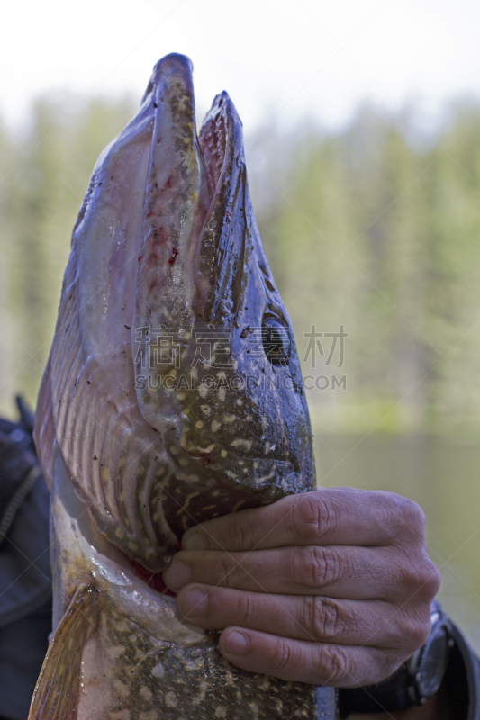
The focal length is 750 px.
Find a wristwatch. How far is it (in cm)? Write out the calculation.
Pixel: (405, 677)
Edges: (340, 717), (451, 639)
Span in the image = sqrt((451 - 340)**2 + (717 - 639)**2) = 136 px
Real span ~ 5.5 cm
Depth = focal length * real span / span in the image = 750 * 5.5 / 136 = 30.3 cm
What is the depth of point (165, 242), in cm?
22.1
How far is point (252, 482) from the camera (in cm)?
23.1
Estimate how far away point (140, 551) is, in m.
0.235
